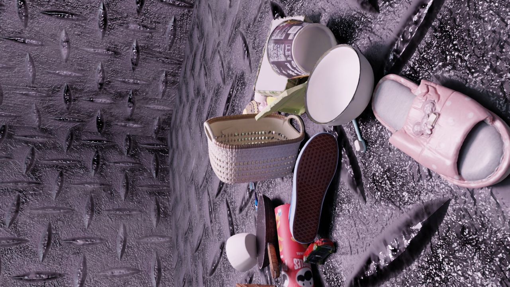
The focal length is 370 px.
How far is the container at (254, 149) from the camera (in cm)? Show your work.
Edges: (205, 134), (304, 134)
Real span across the view ≈ 25.5 cm
Span in the image = 304 − 205 = 99 px
Distance = focal length × real span ÷ span in the image = 370 × 25.5 ÷ 99 = 95.3 cm
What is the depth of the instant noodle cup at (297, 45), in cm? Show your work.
Edges: (266, 44), (336, 44)
Real span across the view ≈ 15.4 cm
Span in the image = 336 − 266 = 70 px
Distance = focal length × real span ÷ span in the image = 370 × 15.4 ÷ 70 = 81.4 cm
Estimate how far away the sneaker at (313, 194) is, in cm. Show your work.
Edges: (325, 132), (294, 239)
Real span across the view ≈ 24.7 cm
Span in the image = √((325 − 294)² + (239 − 132)²) = 111 px
Distance = focal length × real span ÷ span in the image = 370 × 24.7 ÷ 111 = 82.3 cm
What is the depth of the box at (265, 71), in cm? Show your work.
Edges: (292, 16), (271, 96)
Real span across the view ≈ 20.8 cm
Span in the image = √((292 − 271)² + (96 − 16)²) = 83 px
Distance = focal length × real span ÷ span in the image = 370 × 20.8 ÷ 83 = 92.7 cm
